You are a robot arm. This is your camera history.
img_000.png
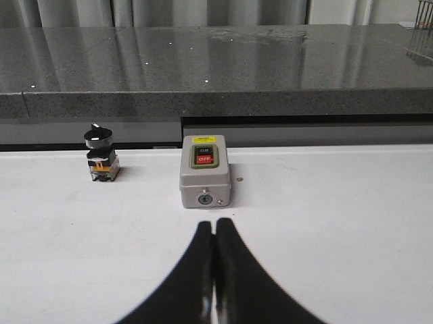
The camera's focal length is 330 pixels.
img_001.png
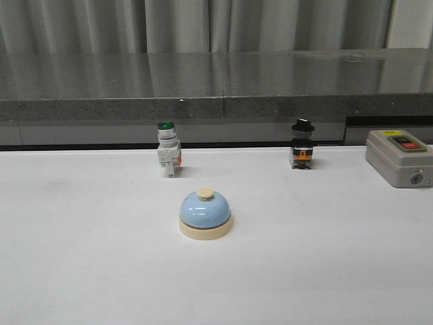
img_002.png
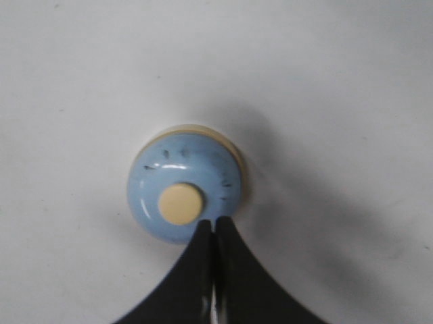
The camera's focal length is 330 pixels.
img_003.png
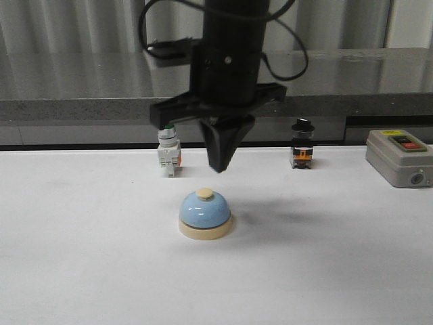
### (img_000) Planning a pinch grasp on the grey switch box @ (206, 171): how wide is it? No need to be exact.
Looks like 0.06 metres.

